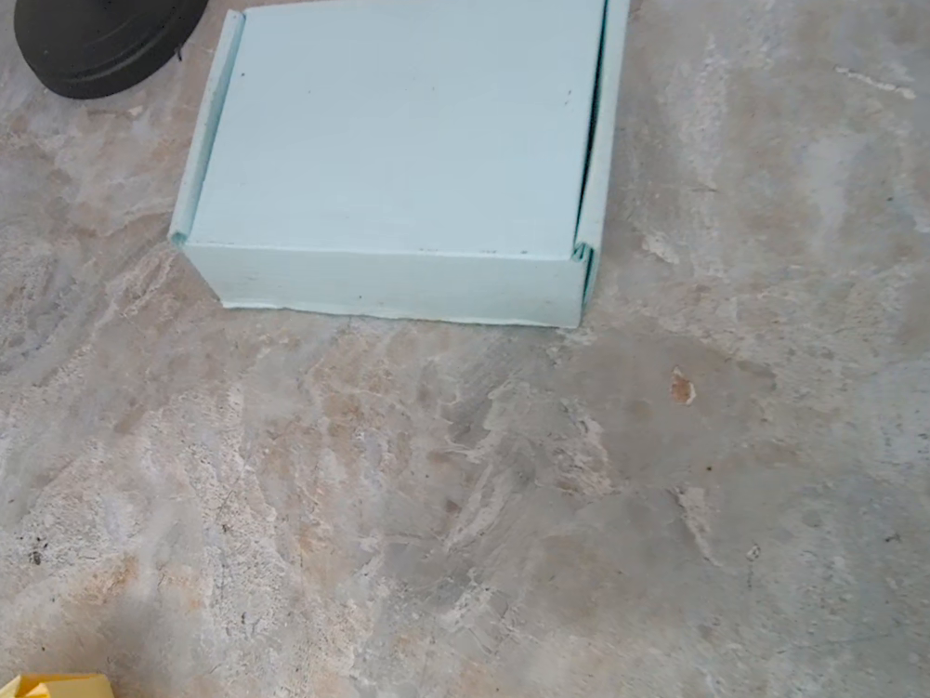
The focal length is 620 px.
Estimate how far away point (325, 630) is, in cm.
22.8
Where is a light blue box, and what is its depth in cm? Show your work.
Location: (399, 161)
Edges: (196, 127), (611, 153)
Size in pixels = √((611 − 196)² + (153 − 127)²) = 416 px
Real size ≈ 15.7 cm
Depth = focal length × real size ÷ size in pixels = 620 × 15.7 ÷ 416 = 23.4 cm
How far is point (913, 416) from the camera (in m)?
0.20
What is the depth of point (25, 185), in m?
0.33
